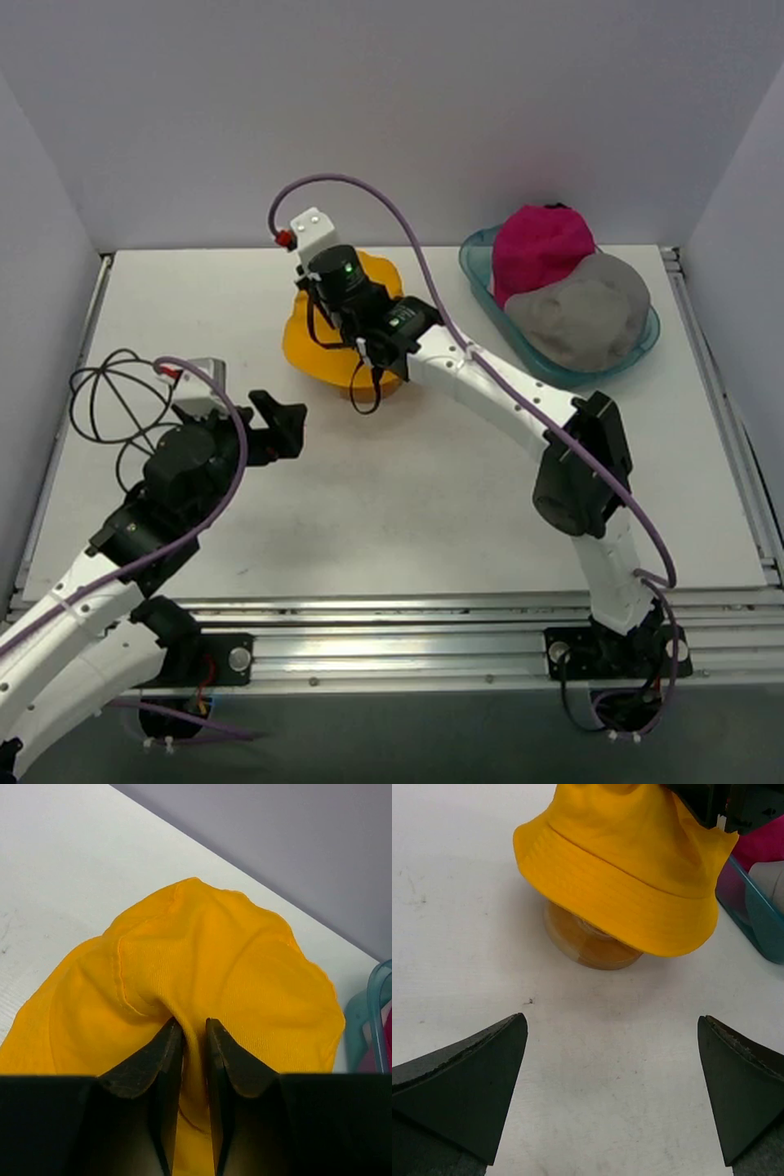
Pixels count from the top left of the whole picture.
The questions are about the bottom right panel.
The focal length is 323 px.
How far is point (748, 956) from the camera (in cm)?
55.8
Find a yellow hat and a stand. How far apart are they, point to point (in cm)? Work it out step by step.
Yellow hat: pixel (626, 874), depth ≈ 28.3 cm
Stand: pixel (586, 947), depth ≈ 40.2 cm
Gap in the image plane ≈ 7.1 cm
Depth gap = 40.2 - 28.3 = 11.9 cm
Straight-line distance = √(gap in the image plane² + depth gap²) = √(7.1² + 11.9²) = 13.9 cm
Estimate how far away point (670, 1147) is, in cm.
35.8
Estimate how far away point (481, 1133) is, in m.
0.102
